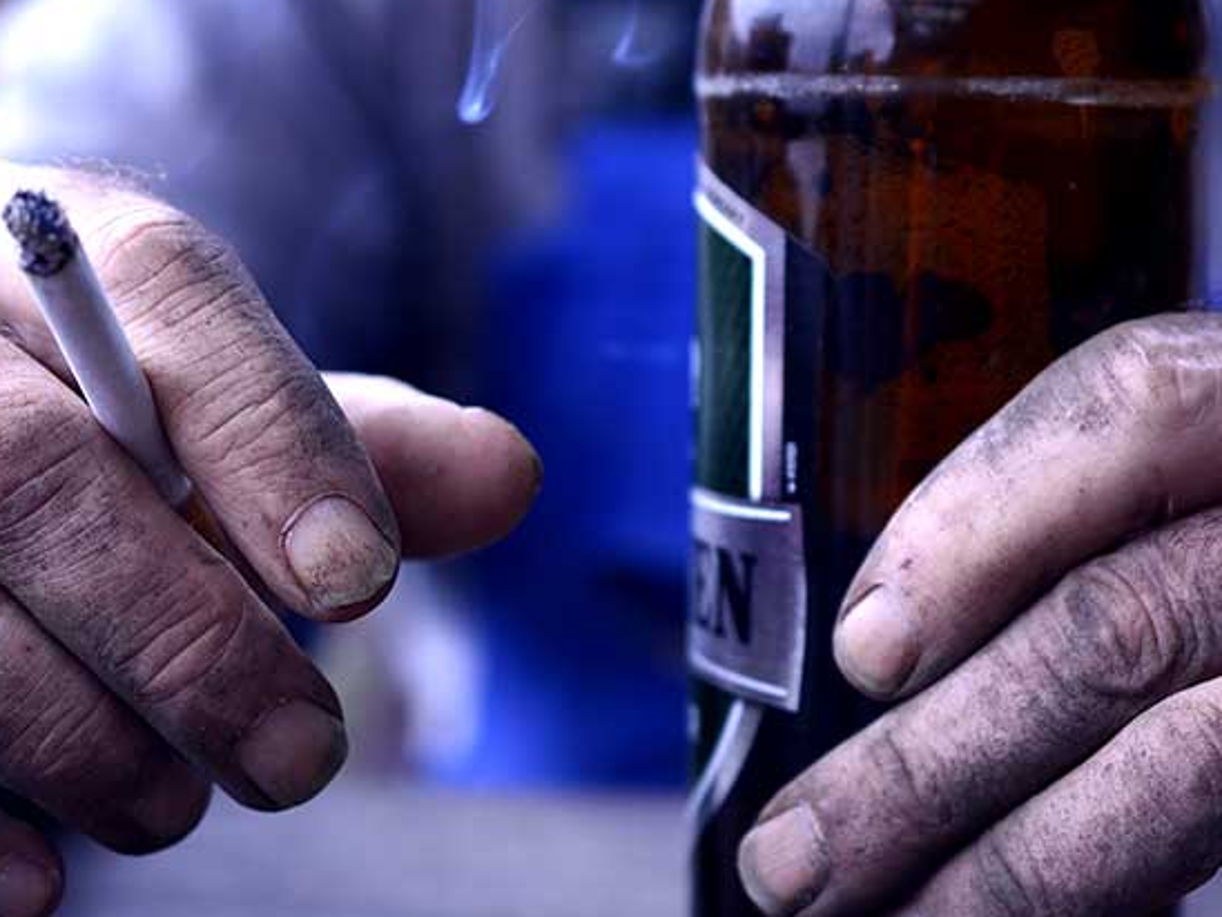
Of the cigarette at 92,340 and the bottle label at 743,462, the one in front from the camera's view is the cigarette.
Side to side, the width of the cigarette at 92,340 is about 0.007 m.
